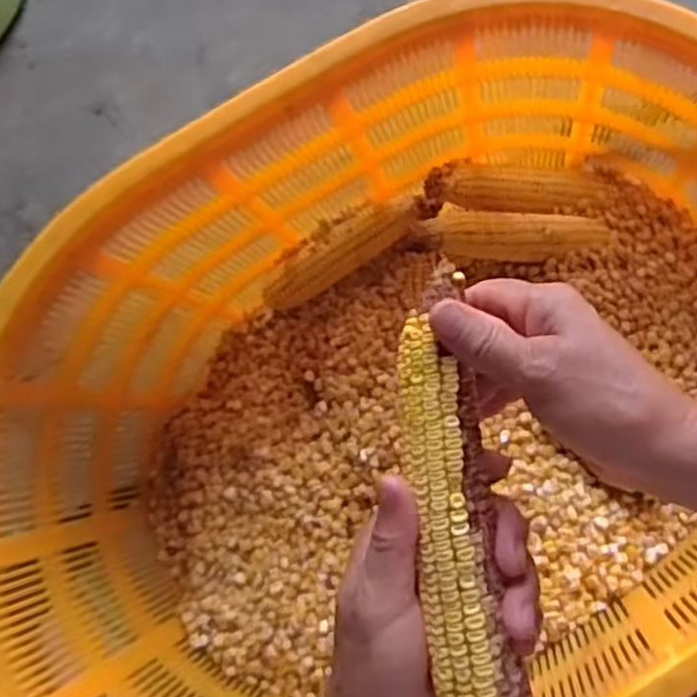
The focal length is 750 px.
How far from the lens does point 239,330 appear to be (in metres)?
0.772

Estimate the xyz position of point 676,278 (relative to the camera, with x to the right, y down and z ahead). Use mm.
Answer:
(288, -60, 622)

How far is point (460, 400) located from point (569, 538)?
0.969ft

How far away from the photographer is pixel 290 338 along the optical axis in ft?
2.457

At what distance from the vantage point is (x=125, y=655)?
62.1 centimetres

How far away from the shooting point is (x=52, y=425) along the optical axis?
2.043 ft

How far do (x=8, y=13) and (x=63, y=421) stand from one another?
60.8 centimetres

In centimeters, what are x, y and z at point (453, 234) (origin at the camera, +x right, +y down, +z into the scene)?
(9.4, -10.2, 65.0)

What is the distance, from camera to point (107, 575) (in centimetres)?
65.9

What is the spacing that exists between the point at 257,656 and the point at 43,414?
0.252 meters

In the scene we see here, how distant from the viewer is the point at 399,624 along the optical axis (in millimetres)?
338

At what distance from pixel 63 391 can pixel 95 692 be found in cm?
20.9

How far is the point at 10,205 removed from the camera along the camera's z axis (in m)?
0.951

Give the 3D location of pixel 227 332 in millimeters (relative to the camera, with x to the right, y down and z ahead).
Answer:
(-112, -20, 773)

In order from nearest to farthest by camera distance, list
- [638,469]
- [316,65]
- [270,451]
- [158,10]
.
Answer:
1. [638,469]
2. [316,65]
3. [270,451]
4. [158,10]

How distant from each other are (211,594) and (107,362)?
0.209 m

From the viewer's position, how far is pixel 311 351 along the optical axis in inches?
28.59

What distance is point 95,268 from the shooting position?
23.24 inches

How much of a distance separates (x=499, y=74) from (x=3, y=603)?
51.5 centimetres

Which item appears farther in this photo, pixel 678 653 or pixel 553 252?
pixel 553 252

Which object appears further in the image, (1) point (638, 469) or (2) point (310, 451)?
(2) point (310, 451)

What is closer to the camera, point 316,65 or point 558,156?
point 316,65

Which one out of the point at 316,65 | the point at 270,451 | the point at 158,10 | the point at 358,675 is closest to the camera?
the point at 358,675
